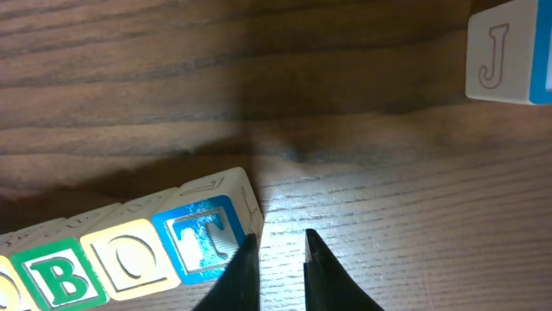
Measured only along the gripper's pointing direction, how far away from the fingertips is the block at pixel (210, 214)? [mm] 6 mm.
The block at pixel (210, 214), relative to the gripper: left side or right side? Left.
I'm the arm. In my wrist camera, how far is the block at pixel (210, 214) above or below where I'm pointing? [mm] Up 13 mm.
